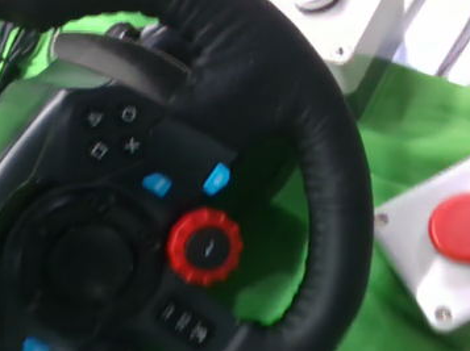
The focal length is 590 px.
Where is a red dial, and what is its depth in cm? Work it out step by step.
Position in the image: (204, 243)
Opposite edges: (177, 274), (231, 220)
Span in the image = √((231 − 177)² + (274 − 220)²) = 76 px
True span ≈ 3.6 cm
Depth = focal length × true span ÷ span in the image = 590 × 3.6 ÷ 76 = 27.9 cm
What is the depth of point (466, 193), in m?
0.284
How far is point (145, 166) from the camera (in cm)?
26.8
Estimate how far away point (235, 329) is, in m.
0.296
